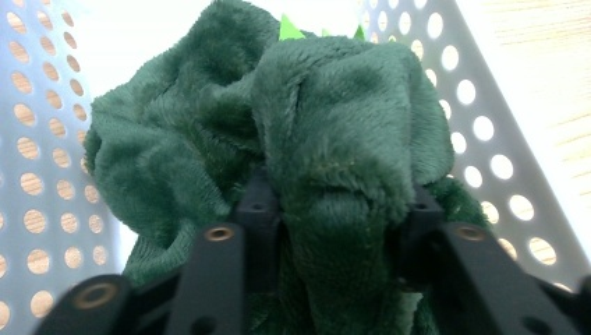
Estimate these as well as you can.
How far away from the viewer does the surface at [236, 52] sit? Round it. 11 cm
How far away from the viewer does the surface at [35, 304] sit? Round it. 10 cm
How far away from the viewer does the surface at [403, 254] sit? Round it. 8 cm
How far away from the viewer does the surface at [421, 257] sit? Round it. 8 cm
How far away from the viewer does the surface at [137, 152] sit? Round it. 12 cm
How far away from the viewer does the surface at [503, 23] sit? Round it. 18 cm
what is distance of the surface at [480, 76] to the camera
Round it. 10 cm
